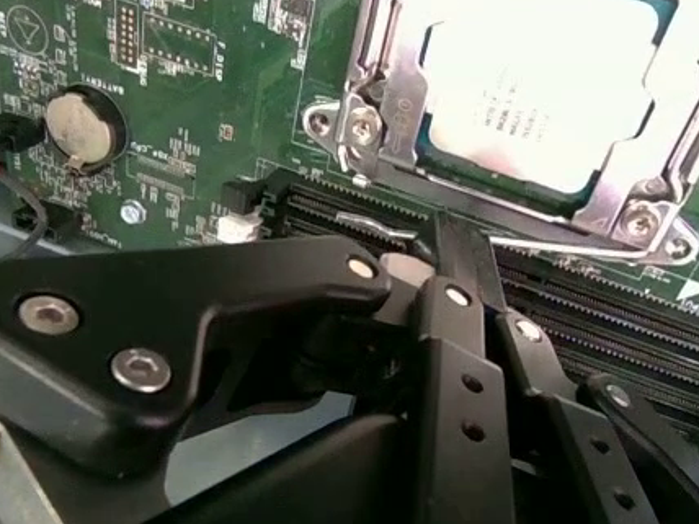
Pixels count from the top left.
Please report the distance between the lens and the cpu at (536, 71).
5.4 inches
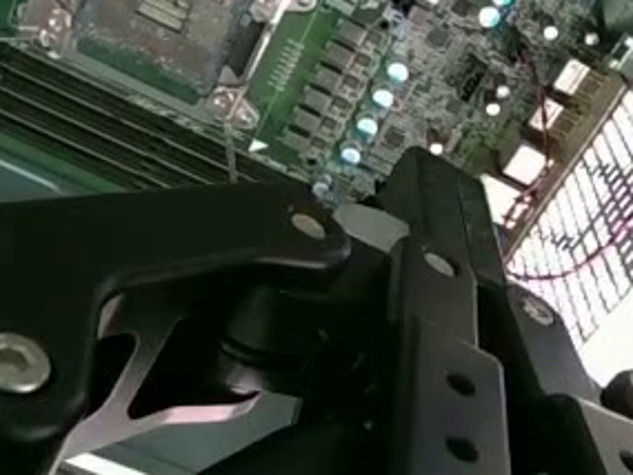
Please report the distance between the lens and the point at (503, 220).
13.8 inches
